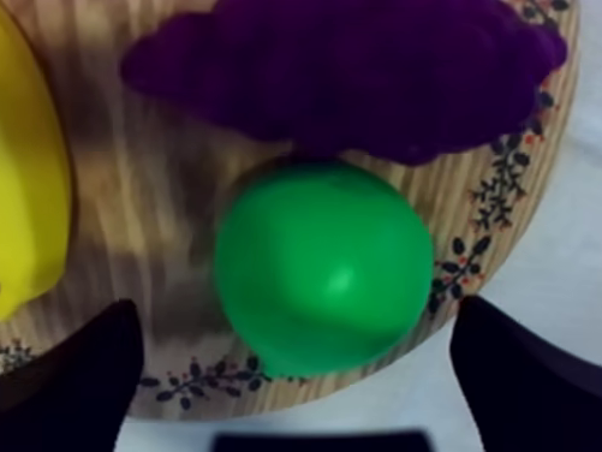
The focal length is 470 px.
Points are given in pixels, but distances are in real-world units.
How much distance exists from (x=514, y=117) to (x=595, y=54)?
0.099 m

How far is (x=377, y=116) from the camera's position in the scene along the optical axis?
11.3cm

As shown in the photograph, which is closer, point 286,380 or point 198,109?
point 198,109

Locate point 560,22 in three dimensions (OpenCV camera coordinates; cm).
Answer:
(10.1, -7.9, 14.7)

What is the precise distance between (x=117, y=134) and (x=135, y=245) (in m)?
0.047

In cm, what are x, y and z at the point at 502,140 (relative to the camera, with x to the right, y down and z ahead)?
(8.0, -3.4, 16.9)

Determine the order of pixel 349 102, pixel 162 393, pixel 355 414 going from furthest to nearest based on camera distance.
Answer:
pixel 355 414, pixel 162 393, pixel 349 102

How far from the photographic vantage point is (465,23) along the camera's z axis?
0.105 meters

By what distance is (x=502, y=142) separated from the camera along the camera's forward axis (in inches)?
6.67

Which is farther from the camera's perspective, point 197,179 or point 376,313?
point 197,179

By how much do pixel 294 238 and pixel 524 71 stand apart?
0.080m

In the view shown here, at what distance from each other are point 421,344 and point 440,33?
0.520 ft

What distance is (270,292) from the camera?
5.26 inches

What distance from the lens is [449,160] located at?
0.174 metres

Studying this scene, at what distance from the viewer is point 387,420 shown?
0.242m

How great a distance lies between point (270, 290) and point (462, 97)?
0.246ft

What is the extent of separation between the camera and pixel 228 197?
0.587 ft

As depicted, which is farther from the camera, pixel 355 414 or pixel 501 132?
pixel 355 414

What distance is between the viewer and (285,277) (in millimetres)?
131

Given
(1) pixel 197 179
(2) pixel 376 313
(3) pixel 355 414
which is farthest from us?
(3) pixel 355 414

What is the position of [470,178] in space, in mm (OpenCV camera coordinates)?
(67, -19, 176)

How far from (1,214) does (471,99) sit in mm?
147

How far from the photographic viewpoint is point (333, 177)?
0.135 meters
